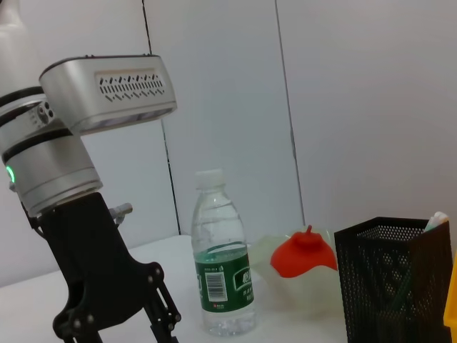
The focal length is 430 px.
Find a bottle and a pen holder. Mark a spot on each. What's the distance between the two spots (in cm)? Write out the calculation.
Bottle: at (219, 246), depth ≈ 45.7 cm
Pen holder: at (395, 266), depth ≈ 34.7 cm
Gap in the image plane ≈ 14.4 cm
Depth gap = 45.7 − 34.7 = 11.0 cm
Distance = √(gap in the image plane² + depth gap²) = √(14.4² + 11.0²) = 18.1 cm
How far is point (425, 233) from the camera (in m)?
0.353
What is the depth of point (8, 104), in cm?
31.1
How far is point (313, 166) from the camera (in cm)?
68.5
